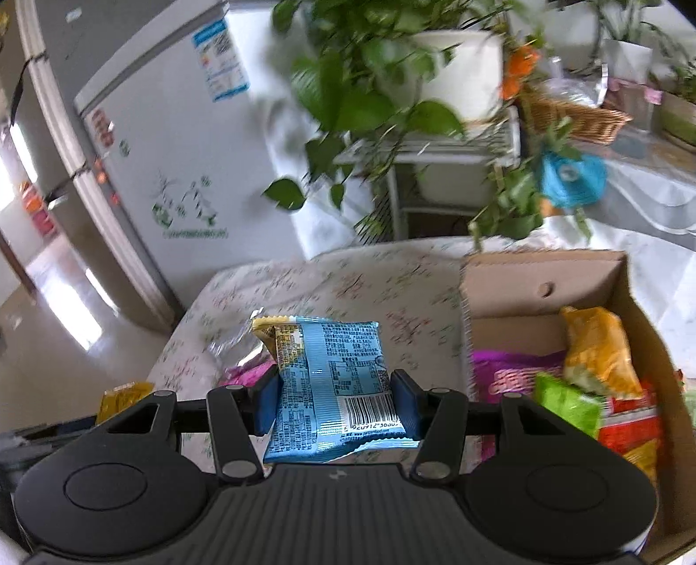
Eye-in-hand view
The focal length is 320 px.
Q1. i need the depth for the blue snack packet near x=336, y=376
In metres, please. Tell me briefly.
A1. It's 0.126m away.

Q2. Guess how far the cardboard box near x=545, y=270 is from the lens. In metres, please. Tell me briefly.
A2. 0.285m, roughly.

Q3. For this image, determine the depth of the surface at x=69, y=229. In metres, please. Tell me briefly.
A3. The camera is 0.809m from the surface at x=69, y=229.

